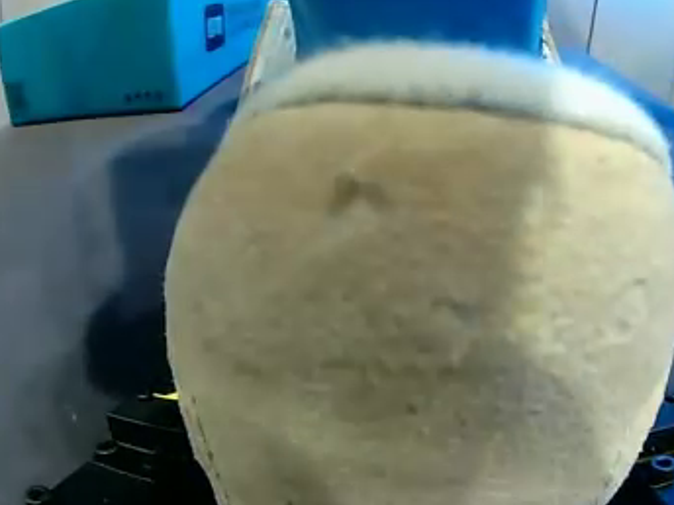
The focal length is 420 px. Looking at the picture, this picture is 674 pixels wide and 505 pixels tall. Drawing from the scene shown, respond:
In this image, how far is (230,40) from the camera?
479 mm

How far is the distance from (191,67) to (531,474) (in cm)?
45.5

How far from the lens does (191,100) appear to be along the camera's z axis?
16.20 inches

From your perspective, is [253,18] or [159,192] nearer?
[159,192]

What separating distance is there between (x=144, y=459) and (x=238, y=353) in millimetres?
39

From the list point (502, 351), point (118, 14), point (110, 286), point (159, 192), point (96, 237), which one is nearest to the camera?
point (502, 351)

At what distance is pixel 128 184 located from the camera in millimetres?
270

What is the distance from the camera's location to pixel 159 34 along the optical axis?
0.339 meters

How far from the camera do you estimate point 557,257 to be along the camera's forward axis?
38 mm

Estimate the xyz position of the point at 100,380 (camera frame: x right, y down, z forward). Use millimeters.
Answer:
(-98, 53, 144)

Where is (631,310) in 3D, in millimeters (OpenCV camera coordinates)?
(33, 7, 38)

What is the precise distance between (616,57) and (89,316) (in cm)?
236.7

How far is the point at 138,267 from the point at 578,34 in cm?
224.0

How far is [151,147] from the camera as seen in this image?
32.2 centimetres

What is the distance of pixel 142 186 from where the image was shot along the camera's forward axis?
0.268 meters

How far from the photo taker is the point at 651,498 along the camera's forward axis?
0.142 ft

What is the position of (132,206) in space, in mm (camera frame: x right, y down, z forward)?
(-136, -27, 248)

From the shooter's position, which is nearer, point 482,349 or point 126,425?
point 482,349

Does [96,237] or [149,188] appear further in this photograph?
[149,188]

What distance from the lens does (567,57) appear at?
0.647 m

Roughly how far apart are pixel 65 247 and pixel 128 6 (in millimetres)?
259

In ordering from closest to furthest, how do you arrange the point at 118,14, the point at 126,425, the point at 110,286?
the point at 126,425
the point at 110,286
the point at 118,14

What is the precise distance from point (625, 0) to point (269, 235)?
7.677ft
